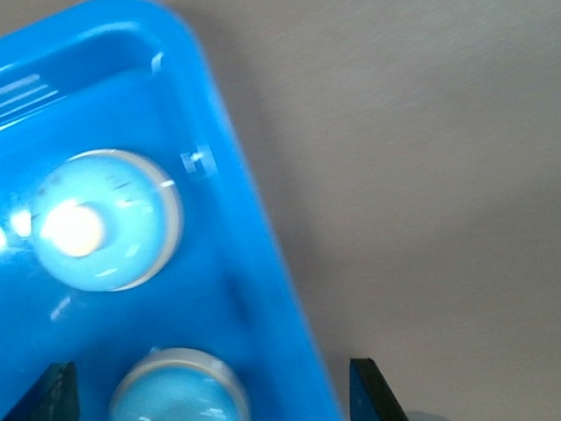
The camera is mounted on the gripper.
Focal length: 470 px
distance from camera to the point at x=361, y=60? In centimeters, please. Roughly 21.1 cm
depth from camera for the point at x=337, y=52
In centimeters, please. Roughly 21.1 cm
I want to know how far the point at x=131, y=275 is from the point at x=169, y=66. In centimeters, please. Roughly 8.6 cm
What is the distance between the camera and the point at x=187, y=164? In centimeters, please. Roughly 21.2 cm
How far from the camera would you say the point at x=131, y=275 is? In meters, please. Roughly 0.186 m
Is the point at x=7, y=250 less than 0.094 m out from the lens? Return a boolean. False
